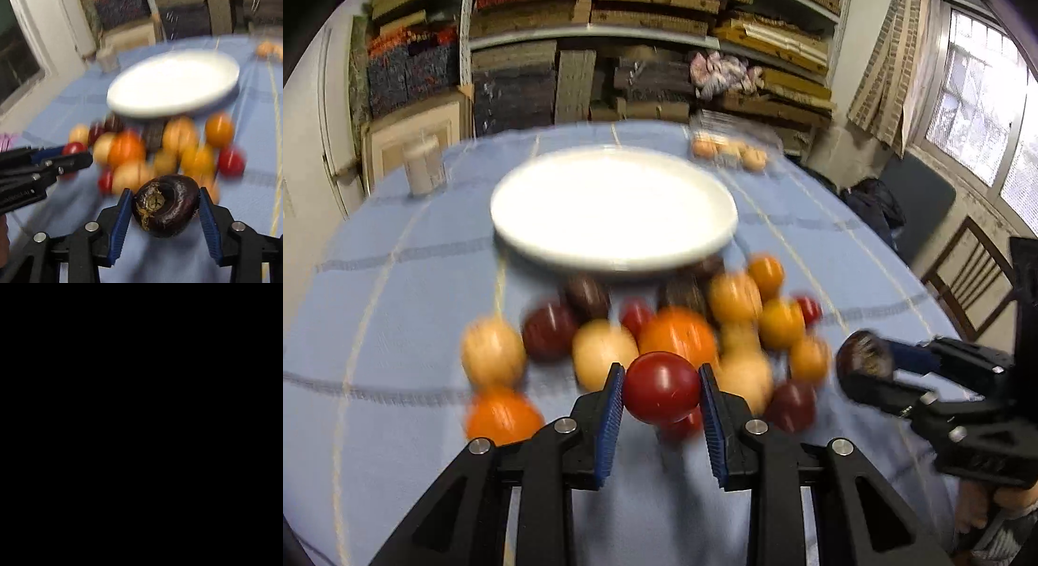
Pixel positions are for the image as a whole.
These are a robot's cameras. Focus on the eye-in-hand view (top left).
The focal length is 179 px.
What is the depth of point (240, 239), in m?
0.064
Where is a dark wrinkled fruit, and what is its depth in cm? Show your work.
Pixel: (165, 206)
Endpoints: (147, 231), (184, 175)
Apparent size = sqrt((184 - 147)^2 + (231 - 175)^2) = 67 px
True size: about 4.3 cm
Distance from the camera = focal length * true size / apparent size = 179 * 4.3 / 67 = 11.5 cm
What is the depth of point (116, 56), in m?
0.523
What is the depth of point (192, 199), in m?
0.106
